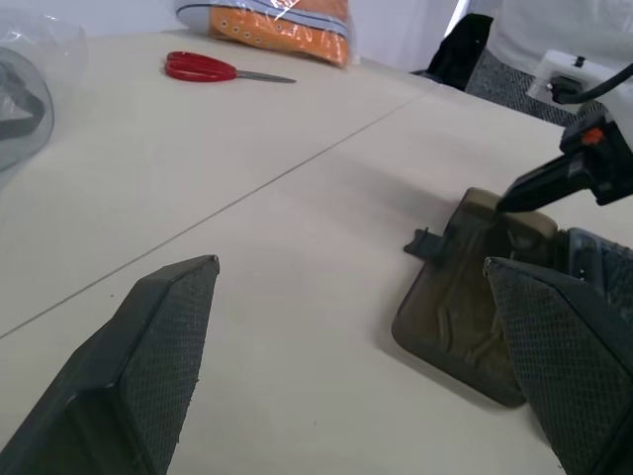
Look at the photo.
Give me the depth of the spot at pixel [356, 145].
A. 116.4 centimetres
B. 23.7 centimetres
C. 68.5 centimetres
D. 40.3 centimetres
D
What's the z-distance of the spot at pixel [35, 295] from the camera?
A. 19.9 centimetres
B. 4.9 centimetres
C. 40.1 centimetres
D. 9.8 centimetres
A
What's the range from the camera to the spot at pixel [415, 332]?
A. 38.5 centimetres
B. 20.9 centimetres
B
Need depth of the spot at pixel [105, 378] from the camera.
A. 8.7 centimetres
B. 3.6 centimetres
C. 5.6 centimetres
D. 2.3 centimetres
C
I'm trying to tell which is farther from the camera, the spot at pixel [186, 374] or the spot at pixel [30, 343].
A. the spot at pixel [186, 374]
B. the spot at pixel [30, 343]
B
Could you check if the spot at pixel [586, 306] is closer to the camera than 3.6 centimetres?
A. Yes
B. No
B
What distance is there between the spot at pixel [415, 332] and the spot at pixel [186, 374]?
A. 27.1 centimetres
B. 15.5 centimetres
B
